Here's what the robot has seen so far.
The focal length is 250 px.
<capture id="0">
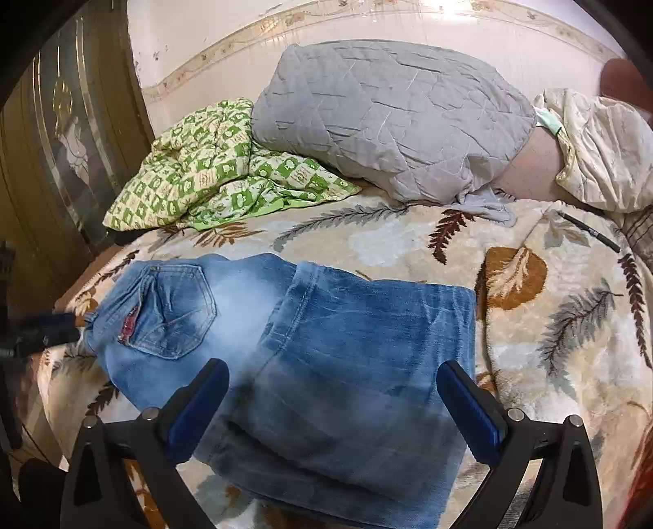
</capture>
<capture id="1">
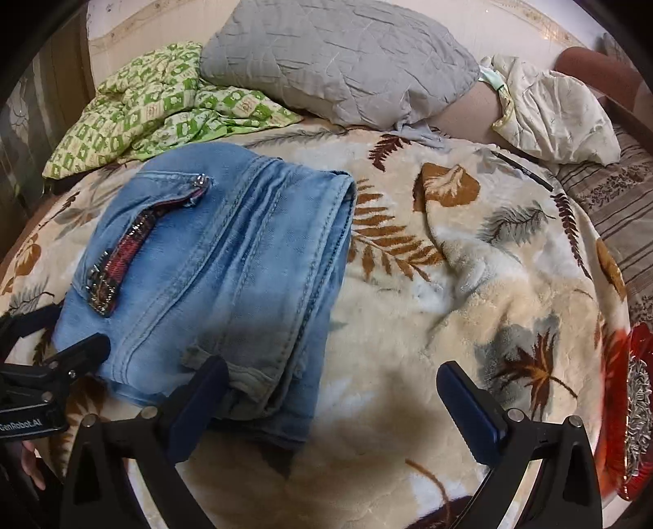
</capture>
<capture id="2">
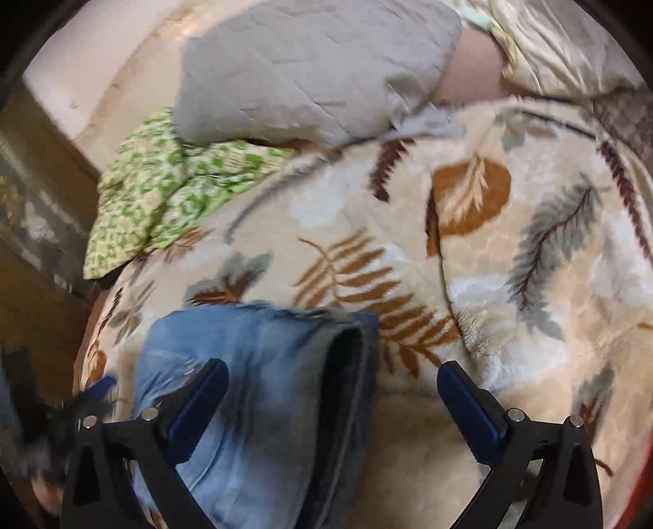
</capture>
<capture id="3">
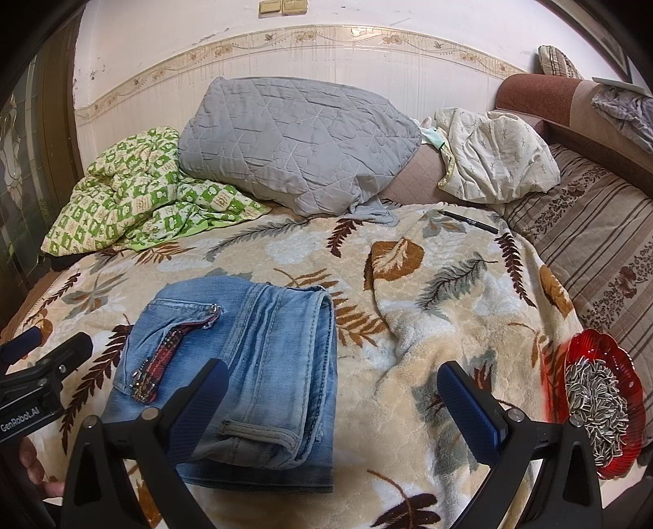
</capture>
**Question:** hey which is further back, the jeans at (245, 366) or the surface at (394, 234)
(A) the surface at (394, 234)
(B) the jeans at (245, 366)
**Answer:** (A) the surface at (394, 234)

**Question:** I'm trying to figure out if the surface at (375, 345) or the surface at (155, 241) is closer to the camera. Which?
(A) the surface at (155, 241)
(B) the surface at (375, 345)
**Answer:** (B) the surface at (375, 345)

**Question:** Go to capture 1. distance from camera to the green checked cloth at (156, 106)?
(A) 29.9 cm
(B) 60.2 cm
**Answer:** (A) 29.9 cm

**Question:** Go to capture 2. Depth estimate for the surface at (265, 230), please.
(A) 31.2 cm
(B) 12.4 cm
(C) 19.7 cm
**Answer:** (A) 31.2 cm

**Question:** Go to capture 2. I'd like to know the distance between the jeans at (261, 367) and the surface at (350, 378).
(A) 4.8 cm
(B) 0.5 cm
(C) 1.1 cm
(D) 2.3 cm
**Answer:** (A) 4.8 cm

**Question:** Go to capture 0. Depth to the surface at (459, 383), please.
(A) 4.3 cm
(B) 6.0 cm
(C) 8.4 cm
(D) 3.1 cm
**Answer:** (C) 8.4 cm

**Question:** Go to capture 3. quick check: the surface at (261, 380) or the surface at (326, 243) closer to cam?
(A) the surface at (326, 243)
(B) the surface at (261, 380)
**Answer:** (B) the surface at (261, 380)

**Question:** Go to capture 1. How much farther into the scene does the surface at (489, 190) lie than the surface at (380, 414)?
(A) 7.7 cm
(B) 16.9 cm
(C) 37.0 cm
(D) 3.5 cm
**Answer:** (B) 16.9 cm

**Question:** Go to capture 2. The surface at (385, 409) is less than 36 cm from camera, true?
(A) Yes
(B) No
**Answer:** (A) Yes

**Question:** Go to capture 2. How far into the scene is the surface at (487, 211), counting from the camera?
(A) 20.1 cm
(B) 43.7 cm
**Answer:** (A) 20.1 cm

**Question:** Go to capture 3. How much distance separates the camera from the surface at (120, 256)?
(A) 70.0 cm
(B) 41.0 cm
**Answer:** (B) 41.0 cm

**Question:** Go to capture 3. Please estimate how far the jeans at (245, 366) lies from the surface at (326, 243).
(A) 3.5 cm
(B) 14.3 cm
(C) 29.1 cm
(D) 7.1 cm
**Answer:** (C) 29.1 cm

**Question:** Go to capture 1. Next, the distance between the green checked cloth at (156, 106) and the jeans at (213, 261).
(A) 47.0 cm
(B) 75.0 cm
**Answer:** (A) 47.0 cm

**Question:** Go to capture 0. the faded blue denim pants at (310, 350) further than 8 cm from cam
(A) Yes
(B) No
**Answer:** (A) Yes

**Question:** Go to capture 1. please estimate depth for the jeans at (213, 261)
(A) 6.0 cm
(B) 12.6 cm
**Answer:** (B) 12.6 cm

